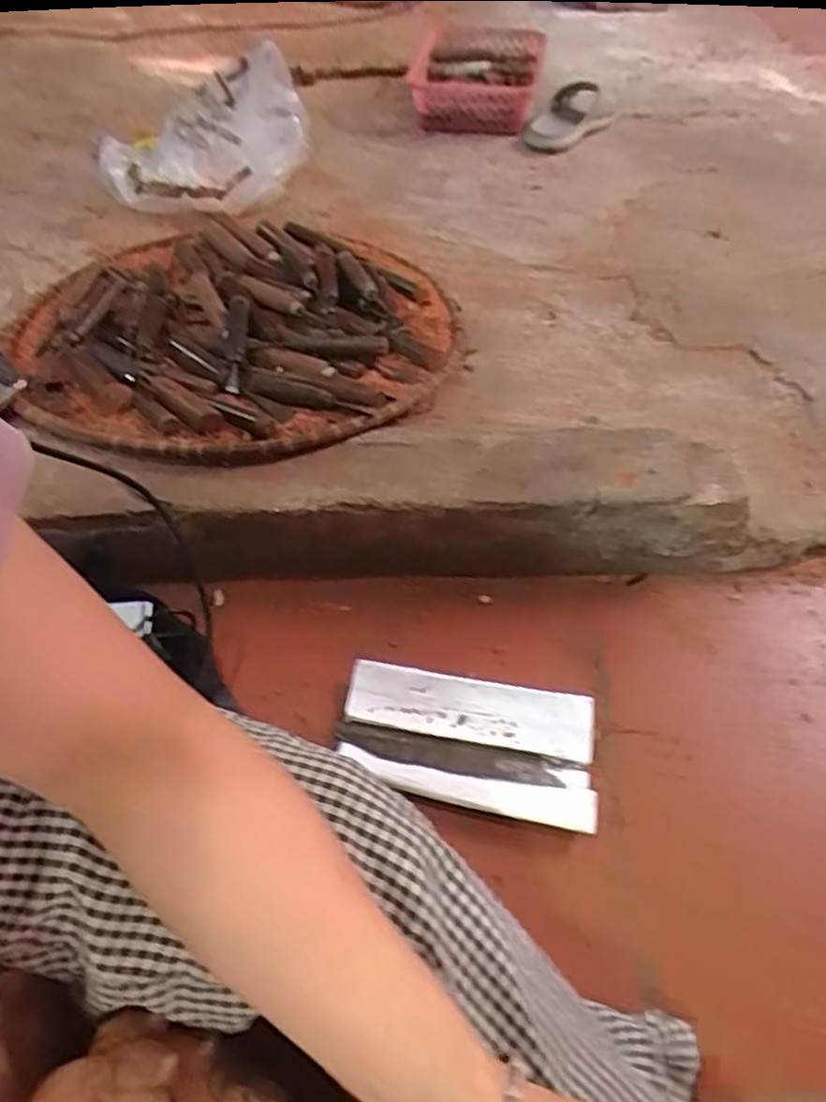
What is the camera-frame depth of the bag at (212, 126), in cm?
100.8
